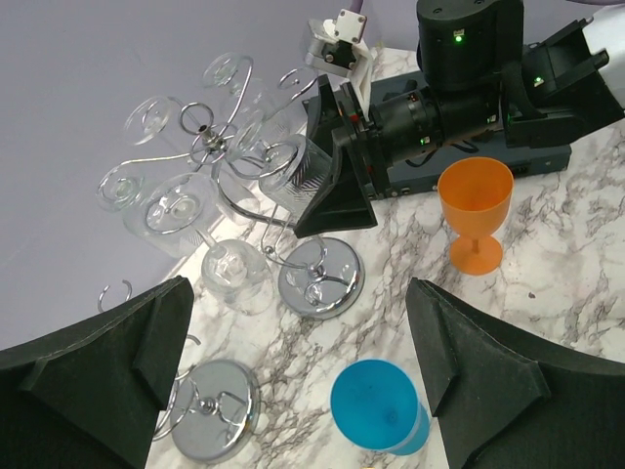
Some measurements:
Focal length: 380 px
1. Between pixel (76, 276) and pixel (35, 377), which is further from where the shot was taken?
Pixel (76, 276).
2. Between pixel (539, 143) and pixel (572, 149), which is further from where the shot was taken?
Pixel (572, 149).
3. Between pixel (344, 327) and pixel (423, 364), which is further from where the shot was taken?
Pixel (344, 327).
4. the depth at pixel (123, 373)?
9.8 centimetres.
5. Find the distance between pixel (76, 276) and pixel (123, 373).
65.7 centimetres.
